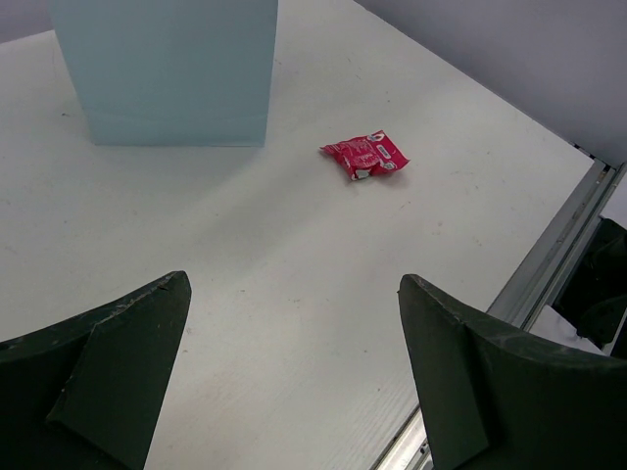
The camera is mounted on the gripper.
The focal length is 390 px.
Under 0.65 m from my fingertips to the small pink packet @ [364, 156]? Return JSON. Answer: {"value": true}
